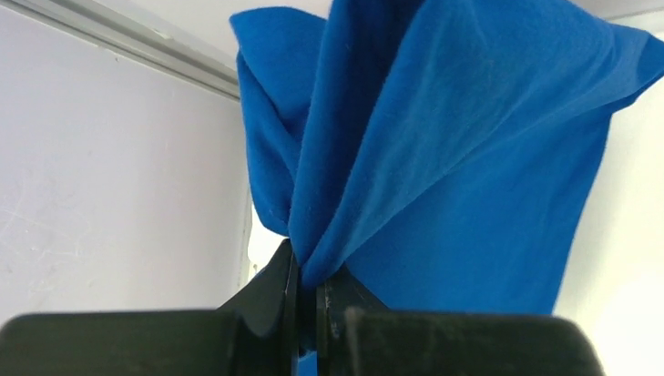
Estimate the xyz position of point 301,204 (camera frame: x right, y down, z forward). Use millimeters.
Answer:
(-9, 5, 113)

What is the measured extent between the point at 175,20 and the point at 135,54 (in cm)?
6.7

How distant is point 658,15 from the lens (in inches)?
12.35

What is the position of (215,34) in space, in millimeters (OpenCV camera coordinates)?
(-129, -170, 430)

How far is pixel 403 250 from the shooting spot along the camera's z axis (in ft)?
0.532

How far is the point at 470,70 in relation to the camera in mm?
128

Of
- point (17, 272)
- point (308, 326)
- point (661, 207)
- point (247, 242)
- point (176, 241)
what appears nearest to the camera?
point (308, 326)

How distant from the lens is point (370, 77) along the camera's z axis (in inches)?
4.50

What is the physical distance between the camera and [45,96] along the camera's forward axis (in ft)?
1.190

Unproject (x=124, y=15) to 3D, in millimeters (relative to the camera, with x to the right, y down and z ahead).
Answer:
(-214, -178, 397)

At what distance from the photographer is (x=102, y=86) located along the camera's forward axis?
0.407m

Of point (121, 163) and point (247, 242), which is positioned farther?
point (247, 242)

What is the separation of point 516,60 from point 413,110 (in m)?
0.046

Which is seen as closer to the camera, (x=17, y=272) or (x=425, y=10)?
(x=425, y=10)

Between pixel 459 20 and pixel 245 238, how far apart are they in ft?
1.649

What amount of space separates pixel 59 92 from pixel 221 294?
327 mm

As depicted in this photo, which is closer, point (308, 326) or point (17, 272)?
point (308, 326)

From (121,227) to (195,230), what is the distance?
0.334 feet

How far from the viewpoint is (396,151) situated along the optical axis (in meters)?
0.126

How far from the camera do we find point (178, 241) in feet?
1.619

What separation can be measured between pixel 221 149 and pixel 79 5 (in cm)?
23.3

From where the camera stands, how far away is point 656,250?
0.294 m

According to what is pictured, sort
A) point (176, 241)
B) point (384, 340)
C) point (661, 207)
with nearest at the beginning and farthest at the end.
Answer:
1. point (384, 340)
2. point (661, 207)
3. point (176, 241)
